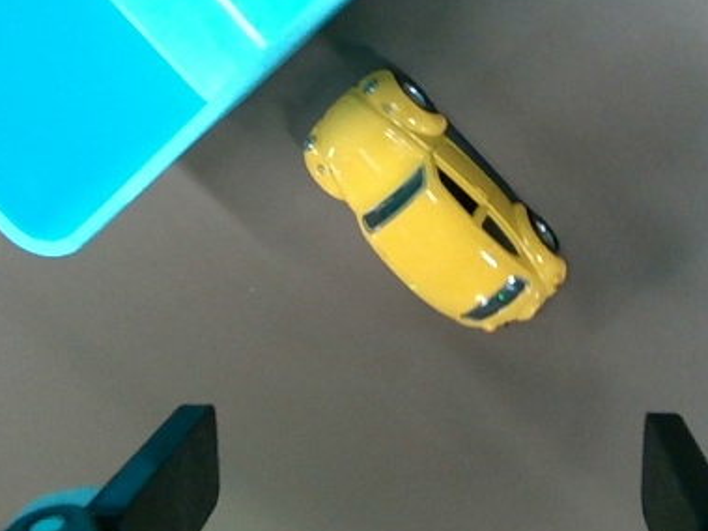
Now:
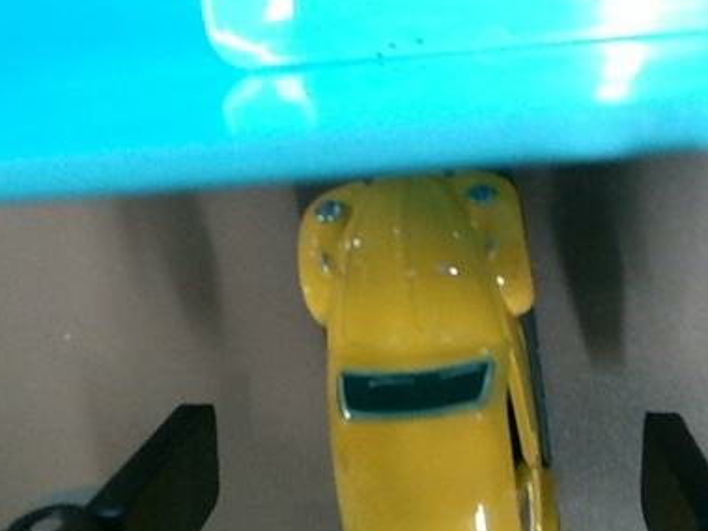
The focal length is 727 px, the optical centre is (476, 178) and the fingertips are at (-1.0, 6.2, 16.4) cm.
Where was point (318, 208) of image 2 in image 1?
[306, 145]
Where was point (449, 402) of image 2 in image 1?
[410, 196]
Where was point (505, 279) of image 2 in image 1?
[414, 118]
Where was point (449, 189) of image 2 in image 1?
[356, 95]
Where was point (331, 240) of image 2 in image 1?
[320, 156]
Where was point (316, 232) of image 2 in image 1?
[312, 157]
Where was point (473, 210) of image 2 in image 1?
[371, 98]
